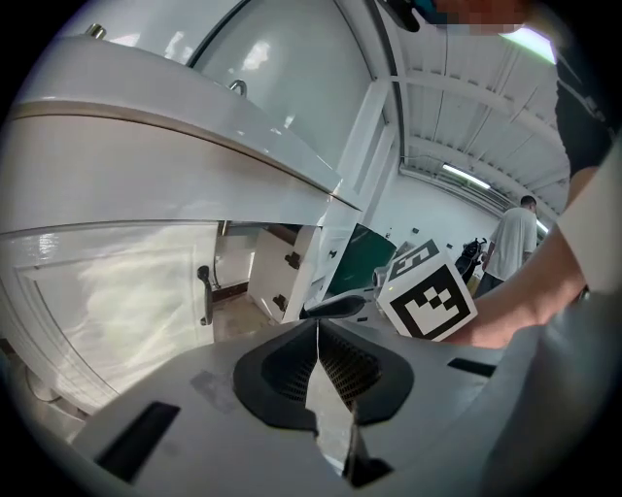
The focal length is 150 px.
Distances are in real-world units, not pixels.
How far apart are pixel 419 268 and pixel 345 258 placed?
3.169 feet

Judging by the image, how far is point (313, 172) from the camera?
24.8 centimetres

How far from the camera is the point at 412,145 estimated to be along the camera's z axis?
2.349 metres

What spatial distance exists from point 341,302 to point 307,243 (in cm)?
24.9

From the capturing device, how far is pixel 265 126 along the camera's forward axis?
137mm

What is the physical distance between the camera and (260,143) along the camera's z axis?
0.144 m

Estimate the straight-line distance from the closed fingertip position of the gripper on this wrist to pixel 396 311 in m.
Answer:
0.057

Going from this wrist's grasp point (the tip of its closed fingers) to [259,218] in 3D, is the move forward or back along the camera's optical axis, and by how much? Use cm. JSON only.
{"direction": "forward", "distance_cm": 11.6}

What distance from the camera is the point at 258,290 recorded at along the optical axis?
579 mm

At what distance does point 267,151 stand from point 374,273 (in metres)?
0.199

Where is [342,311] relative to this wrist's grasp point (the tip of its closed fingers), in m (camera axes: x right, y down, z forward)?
(0.033, 0.034, 0.085)

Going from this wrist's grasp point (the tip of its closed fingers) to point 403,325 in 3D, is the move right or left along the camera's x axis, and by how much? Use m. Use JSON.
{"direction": "right", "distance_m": 0.064}

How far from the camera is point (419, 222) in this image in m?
3.616

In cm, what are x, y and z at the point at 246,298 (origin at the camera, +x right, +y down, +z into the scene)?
(-30.9, 23.0, 62.3)

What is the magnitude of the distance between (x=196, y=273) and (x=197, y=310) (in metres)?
0.073

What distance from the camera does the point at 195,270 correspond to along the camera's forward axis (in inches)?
6.70

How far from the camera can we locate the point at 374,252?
941 millimetres

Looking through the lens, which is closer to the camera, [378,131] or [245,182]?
[245,182]

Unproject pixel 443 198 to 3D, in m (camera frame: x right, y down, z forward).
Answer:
(3.684, -1.426, 3.230)

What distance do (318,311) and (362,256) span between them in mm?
861

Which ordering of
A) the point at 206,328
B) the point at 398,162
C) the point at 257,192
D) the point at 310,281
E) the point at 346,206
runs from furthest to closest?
the point at 398,162
the point at 346,206
the point at 310,281
the point at 206,328
the point at 257,192

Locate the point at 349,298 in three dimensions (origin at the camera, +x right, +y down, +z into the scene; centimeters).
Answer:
(5.0, 6.9, 19.4)

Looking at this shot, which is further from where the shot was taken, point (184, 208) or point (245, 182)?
point (245, 182)

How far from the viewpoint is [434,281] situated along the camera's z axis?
3.38 inches

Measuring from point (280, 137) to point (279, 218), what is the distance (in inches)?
5.42

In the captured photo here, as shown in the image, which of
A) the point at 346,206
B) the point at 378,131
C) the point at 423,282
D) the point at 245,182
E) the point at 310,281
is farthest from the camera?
the point at 378,131
